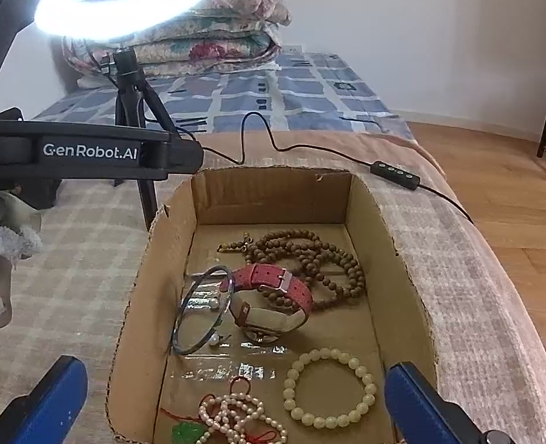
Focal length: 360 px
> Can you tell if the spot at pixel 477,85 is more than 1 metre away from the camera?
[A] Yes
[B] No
[A]
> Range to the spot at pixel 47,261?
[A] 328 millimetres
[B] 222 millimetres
[A]
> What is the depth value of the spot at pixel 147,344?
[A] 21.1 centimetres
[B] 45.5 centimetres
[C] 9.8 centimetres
[A]
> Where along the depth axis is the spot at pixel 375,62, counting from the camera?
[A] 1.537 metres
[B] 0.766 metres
[A]
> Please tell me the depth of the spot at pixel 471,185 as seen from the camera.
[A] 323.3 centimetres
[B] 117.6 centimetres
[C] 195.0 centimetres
[B]
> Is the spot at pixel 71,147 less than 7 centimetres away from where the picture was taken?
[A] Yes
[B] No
[B]
